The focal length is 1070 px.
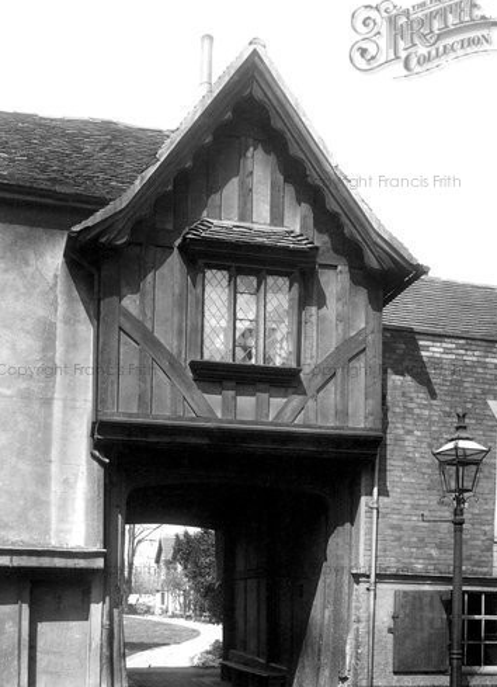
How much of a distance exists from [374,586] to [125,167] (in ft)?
24.0

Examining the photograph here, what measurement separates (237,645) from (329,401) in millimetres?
7231

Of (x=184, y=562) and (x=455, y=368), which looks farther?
(x=184, y=562)

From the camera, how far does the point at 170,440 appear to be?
14.5 metres

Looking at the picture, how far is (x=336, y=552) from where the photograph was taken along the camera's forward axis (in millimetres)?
15772

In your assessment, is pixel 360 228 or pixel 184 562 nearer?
pixel 360 228

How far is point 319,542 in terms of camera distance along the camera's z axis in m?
16.3

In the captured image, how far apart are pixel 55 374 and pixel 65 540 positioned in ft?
7.57

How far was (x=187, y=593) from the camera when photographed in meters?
51.4

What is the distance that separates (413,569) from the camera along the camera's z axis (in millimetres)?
15622

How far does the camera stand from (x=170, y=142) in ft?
48.7

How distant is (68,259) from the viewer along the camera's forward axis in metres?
15.2

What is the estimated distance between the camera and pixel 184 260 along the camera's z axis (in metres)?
15.0

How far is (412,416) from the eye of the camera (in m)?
16.1

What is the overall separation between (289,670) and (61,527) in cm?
515

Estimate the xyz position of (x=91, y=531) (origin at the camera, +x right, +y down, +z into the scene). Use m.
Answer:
(-2.16, 2.59, 14.65)

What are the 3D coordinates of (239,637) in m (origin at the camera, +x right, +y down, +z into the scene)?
(-0.17, 5.62, 20.32)

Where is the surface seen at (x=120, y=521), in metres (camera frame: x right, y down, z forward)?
(-1.81, 2.51, 14.94)

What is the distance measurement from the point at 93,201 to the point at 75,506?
430 cm

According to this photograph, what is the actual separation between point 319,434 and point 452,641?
10.9 ft

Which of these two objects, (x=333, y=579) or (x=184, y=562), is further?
(x=184, y=562)
